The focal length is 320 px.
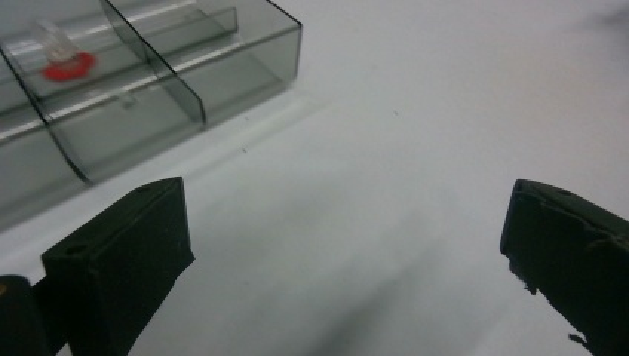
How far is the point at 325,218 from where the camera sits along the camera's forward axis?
0.507 feet

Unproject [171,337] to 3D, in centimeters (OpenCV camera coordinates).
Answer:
(-5.4, 5.9, 11.9)

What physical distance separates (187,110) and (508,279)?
18.3 centimetres

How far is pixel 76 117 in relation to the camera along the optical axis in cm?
17.1

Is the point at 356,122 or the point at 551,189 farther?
the point at 356,122

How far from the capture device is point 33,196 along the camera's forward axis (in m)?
0.144

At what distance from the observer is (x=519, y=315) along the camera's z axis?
13.9 centimetres

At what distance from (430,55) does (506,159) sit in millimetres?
98

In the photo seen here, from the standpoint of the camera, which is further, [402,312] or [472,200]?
[472,200]

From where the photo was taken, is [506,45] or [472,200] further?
[506,45]

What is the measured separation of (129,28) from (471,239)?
22.2 centimetres

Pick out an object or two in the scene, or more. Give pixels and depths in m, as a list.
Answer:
- red disc (68, 66): 0.185 m

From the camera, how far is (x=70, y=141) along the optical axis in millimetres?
162

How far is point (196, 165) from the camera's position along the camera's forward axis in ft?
0.533

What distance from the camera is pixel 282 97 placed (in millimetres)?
197

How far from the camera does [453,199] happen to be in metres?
0.169

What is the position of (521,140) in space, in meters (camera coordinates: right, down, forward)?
(0.129, -0.024, 0.200)

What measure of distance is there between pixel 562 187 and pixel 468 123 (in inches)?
2.48
